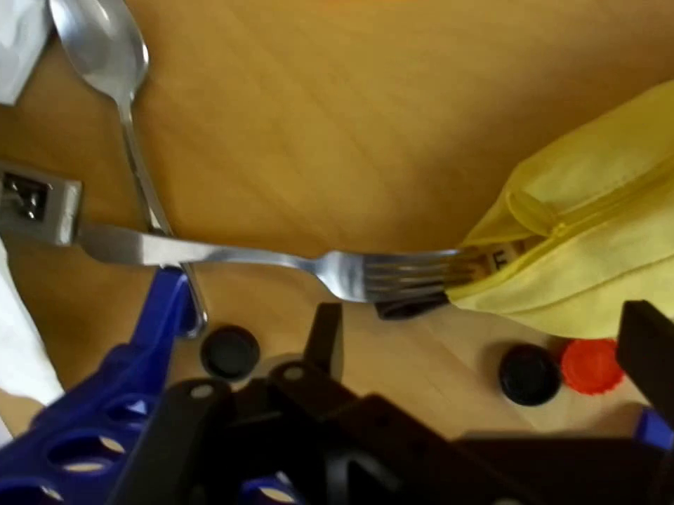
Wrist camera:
- If a box is put right beside the yellow banana-shaped pouch on its right-hand side in the picture, is it horizontally closer to the black disc @ (529, 375) than the yellow banana-shaped pouch is?
- No
- When the black disc @ (529, 375) is dragged toward the photo's centre, which side of it trails, left or right?
- Right
- Were the photo reflected across its horizontal midline, where would the red disc @ (591, 365) end up, right or left?
- Right
- If the photo were rotated 90 degrees clockwise, which would be further right: the yellow banana-shaped pouch or the black disc @ (529, 375)?
- The yellow banana-shaped pouch
